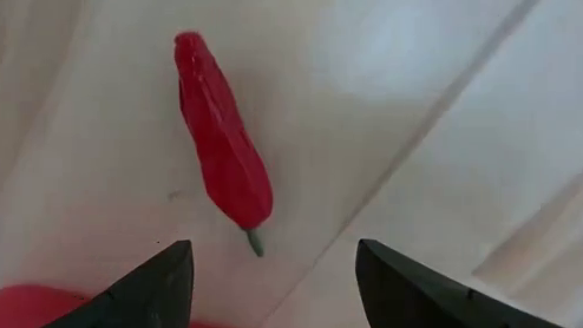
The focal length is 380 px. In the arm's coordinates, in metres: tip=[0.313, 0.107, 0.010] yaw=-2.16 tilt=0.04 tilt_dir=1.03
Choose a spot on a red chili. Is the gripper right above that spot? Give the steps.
Red chili: pixel (220, 138)
Where the gripper would land: (276, 233)
Error right in the image ≈ -0.017 m
Error up in the image ≈ 0.034 m
Image right, in the arm's axes = (cos(yaw), sin(yaw)) = (cos(-2.16), sin(-2.16)) = (-0.556, -0.831)
Image up, in the arm's axes = (-sin(yaw), cos(yaw)) = (0.831, -0.556)
Move = error right * image right + error up * image up = -0.017 * (-0.556, -0.831) + 0.034 * (0.831, -0.556) = (0.038, -0.005) m
Target = tip + move = (0.313, 0.107) + (0.038, -0.005) = (0.351, 0.102) m
Distance to move = sqrt(0.038^2 + (-0.005)^2) = 0.038 m
Lined up (within 0.02 m)? 0.038 >= 0.02, so no
